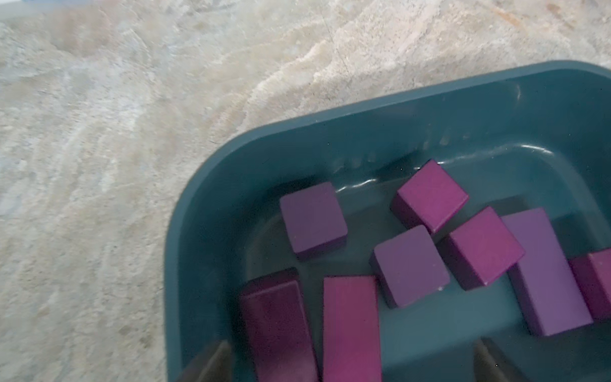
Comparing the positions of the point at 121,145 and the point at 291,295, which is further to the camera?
the point at 121,145

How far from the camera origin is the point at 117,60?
26.3cm

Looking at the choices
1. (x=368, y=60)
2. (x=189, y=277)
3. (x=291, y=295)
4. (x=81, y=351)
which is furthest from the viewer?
(x=368, y=60)

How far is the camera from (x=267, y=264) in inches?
7.96

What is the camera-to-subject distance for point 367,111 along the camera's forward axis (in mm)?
158

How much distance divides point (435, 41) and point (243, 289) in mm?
212

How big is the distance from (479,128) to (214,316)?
0.170 meters

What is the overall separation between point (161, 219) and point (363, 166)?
0.125 meters

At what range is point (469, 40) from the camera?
9.51 inches

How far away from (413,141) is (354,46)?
0.331 feet

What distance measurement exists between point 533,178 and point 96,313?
0.870 feet

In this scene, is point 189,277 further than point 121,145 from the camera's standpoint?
No

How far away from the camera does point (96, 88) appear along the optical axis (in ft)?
0.841

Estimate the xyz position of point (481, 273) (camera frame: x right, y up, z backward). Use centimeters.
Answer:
(8.8, -3.8, -16.2)

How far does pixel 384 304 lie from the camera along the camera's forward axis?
0.623ft

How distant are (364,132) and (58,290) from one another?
7.34 inches

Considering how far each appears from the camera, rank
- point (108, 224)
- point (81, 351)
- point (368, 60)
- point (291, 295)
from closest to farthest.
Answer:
point (291, 295)
point (81, 351)
point (108, 224)
point (368, 60)

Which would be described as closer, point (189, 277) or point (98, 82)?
point (189, 277)

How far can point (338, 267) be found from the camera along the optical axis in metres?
0.199

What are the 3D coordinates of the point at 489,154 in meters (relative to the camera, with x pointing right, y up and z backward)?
(0.120, 0.022, -0.206)

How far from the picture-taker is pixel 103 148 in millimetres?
240

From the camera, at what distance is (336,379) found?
0.554 feet

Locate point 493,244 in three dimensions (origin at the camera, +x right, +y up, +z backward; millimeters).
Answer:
(97, -26, -165)
